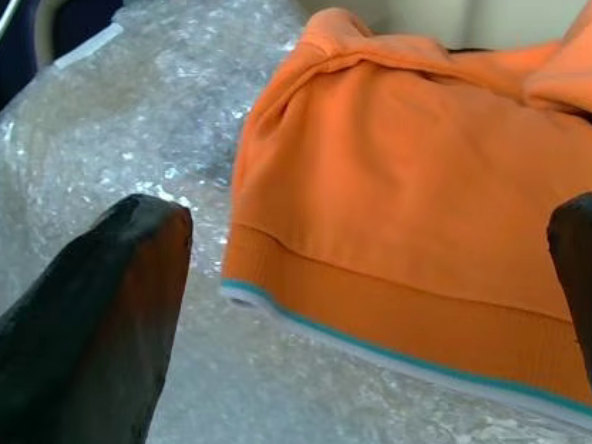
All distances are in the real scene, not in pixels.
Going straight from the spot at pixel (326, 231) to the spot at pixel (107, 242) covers ten centimetres.
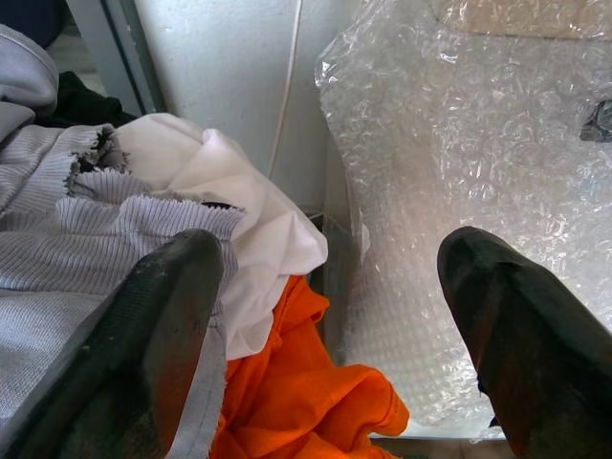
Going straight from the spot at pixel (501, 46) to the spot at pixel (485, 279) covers ten centimetres.
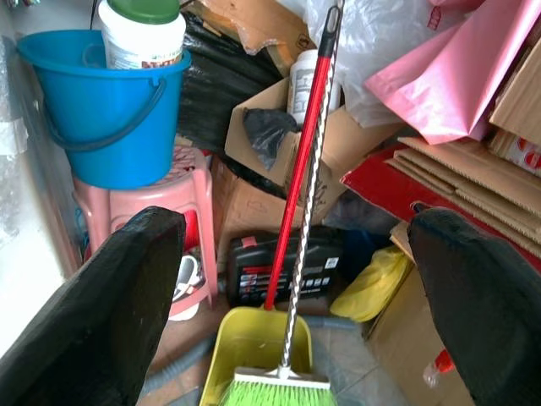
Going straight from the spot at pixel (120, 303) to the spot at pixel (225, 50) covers eighty-two centimetres.
